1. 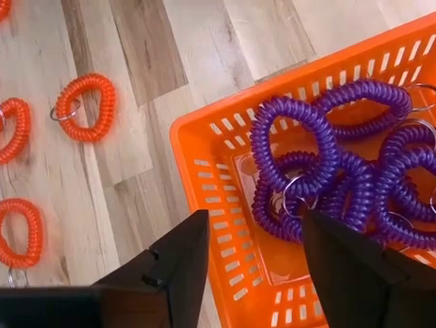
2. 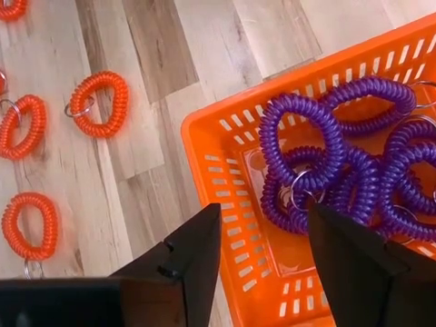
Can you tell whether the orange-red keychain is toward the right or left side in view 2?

left

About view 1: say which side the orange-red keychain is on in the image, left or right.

left

